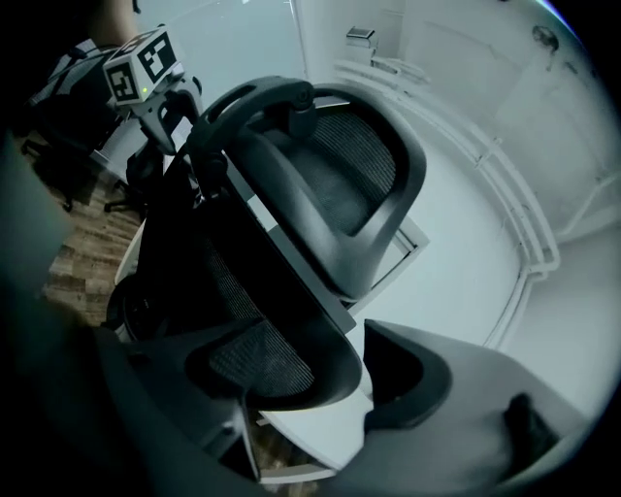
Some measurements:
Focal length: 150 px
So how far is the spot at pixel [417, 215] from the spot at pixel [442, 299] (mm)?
Straight line: 676 mm.
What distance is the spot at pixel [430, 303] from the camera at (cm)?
I'd say 84.2 cm.
